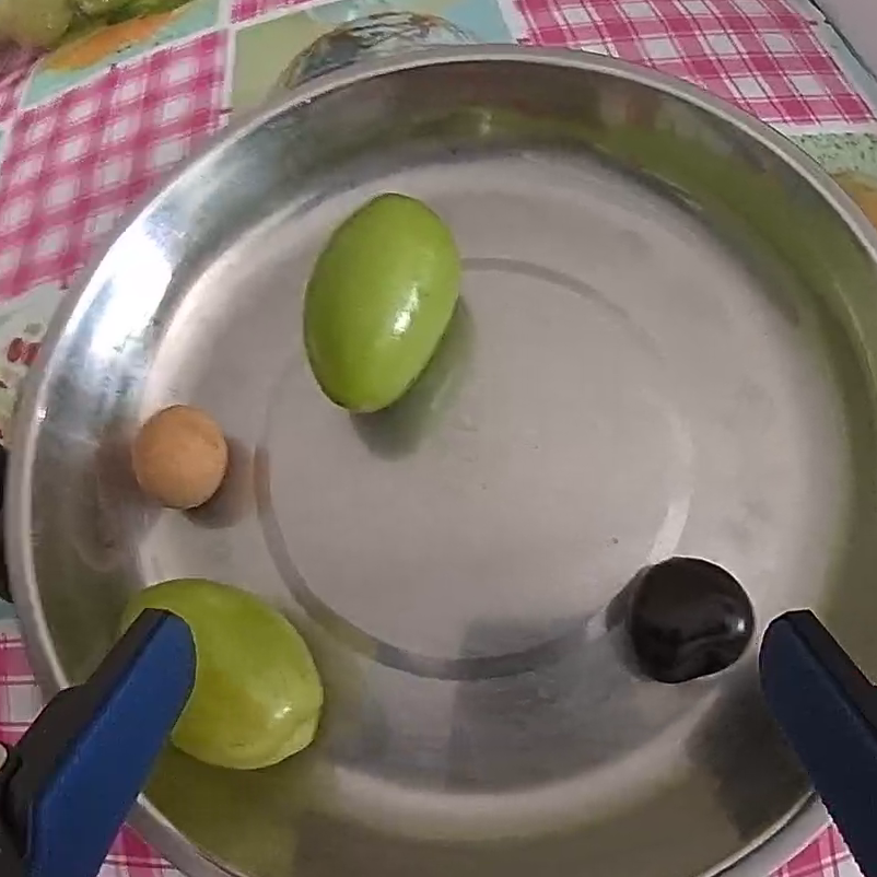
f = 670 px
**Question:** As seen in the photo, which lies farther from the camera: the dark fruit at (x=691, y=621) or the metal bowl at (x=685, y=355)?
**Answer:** metal bowl

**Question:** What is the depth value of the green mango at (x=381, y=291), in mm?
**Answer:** 152

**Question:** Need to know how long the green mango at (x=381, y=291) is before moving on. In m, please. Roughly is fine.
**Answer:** 0.05

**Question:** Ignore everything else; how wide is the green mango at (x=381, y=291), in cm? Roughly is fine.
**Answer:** 4

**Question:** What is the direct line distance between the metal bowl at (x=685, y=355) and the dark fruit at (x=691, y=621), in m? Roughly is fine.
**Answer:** 0.08

